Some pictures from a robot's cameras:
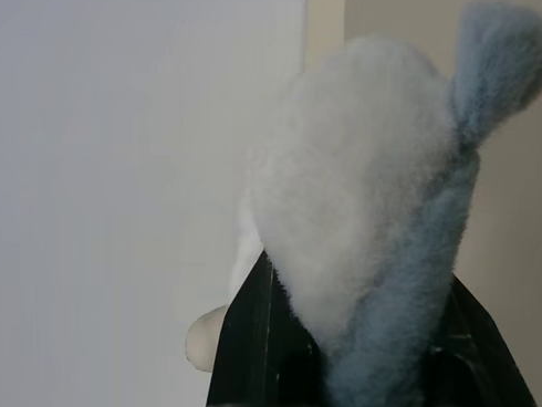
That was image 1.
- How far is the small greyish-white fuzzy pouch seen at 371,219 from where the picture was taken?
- 6.0 centimeters
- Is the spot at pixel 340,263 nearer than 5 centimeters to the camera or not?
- no
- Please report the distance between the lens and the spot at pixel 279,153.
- 7.0 centimeters
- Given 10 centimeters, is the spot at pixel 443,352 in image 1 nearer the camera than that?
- yes
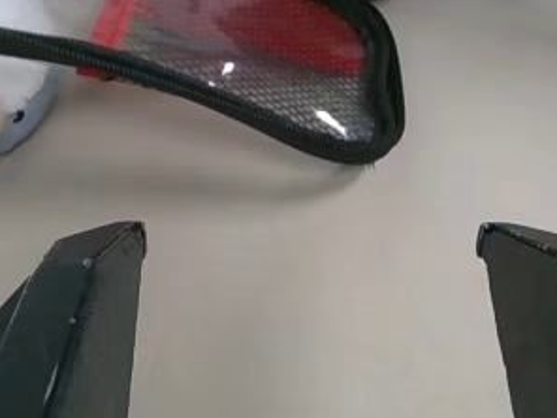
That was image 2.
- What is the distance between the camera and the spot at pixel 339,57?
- 29.3 centimeters
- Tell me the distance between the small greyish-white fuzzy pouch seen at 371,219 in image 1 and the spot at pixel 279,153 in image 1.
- 1.9 centimeters
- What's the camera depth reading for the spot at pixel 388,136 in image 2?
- 26.2 centimeters
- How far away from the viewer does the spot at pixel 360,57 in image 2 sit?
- 29.3 centimeters
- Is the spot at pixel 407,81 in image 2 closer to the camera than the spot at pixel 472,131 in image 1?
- no
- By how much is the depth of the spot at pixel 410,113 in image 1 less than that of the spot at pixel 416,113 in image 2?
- 23.0 centimeters
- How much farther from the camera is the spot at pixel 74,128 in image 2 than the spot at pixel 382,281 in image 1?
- 21.8 centimeters
